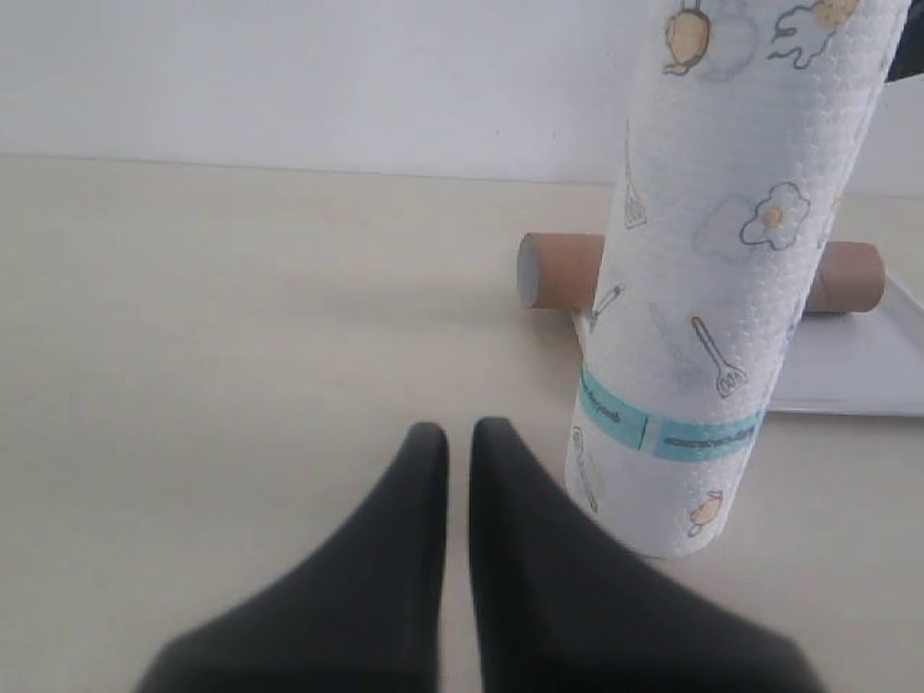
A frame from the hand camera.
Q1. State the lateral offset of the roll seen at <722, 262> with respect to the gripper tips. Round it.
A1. Right by 9 centimetres.

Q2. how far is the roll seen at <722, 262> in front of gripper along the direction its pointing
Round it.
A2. Approx. 14 centimetres.

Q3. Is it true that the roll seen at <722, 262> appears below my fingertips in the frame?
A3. No.

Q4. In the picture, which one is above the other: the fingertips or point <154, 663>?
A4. The fingertips.

